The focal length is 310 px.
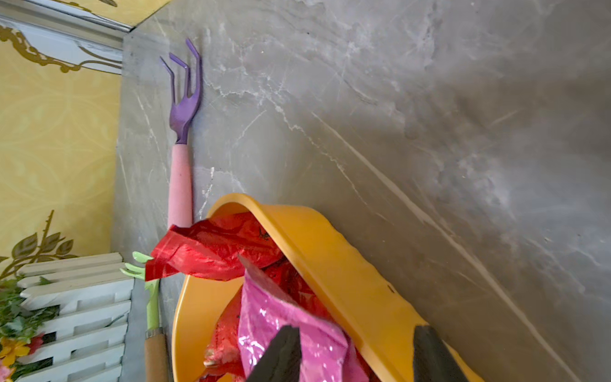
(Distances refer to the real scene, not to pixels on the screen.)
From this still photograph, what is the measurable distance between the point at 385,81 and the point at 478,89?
2.40 inches

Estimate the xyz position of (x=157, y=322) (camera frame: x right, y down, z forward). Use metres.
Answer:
(-0.188, 0.158, 0.451)

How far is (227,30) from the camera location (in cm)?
35.0

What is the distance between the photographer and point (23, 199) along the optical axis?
2.002 feet

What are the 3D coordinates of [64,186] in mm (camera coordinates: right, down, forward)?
(-434, -11, 642)

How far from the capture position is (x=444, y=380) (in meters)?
0.070

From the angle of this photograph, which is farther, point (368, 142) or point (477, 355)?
point (368, 142)

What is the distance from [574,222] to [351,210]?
0.415ft

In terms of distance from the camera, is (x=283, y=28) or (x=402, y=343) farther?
(x=283, y=28)

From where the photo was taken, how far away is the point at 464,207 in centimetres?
15.7

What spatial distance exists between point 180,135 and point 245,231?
0.252 m

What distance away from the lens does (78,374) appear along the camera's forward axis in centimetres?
54.2

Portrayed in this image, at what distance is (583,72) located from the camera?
11.7cm

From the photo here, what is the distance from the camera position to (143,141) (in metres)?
0.536

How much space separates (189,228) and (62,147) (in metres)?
0.604

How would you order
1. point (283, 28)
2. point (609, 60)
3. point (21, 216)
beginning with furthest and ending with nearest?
point (21, 216) → point (283, 28) → point (609, 60)

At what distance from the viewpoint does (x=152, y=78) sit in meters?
0.513

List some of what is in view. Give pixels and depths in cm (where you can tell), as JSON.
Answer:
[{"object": "upright magenta tea bag", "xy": [307, 346]}, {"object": "storage box", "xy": [330, 251], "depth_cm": 18.3}]
